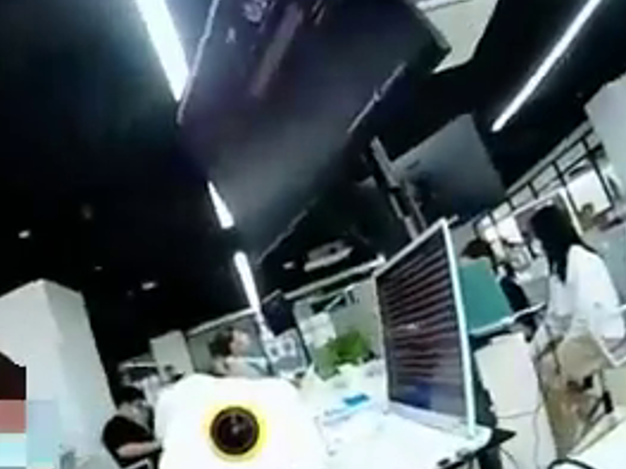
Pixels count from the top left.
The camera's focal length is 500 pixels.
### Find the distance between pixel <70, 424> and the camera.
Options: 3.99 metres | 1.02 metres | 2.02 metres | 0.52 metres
3.99 metres

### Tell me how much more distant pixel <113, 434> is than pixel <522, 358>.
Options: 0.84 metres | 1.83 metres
1.83 metres

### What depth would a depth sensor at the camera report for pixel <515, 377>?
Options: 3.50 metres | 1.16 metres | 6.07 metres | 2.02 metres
2.02 metres

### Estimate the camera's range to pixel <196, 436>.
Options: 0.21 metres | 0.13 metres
0.21 metres

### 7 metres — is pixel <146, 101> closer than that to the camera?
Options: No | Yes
Yes

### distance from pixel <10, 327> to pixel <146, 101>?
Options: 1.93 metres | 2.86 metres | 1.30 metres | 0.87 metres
2.86 metres

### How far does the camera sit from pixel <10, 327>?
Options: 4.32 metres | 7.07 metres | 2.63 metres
4.32 metres

